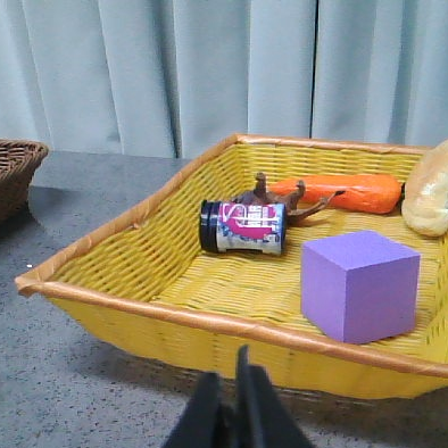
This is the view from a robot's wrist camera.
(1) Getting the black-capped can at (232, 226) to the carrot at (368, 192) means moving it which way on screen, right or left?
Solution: right
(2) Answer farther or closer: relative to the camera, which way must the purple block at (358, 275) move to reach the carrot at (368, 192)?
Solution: farther
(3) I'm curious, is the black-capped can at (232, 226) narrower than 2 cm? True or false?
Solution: False
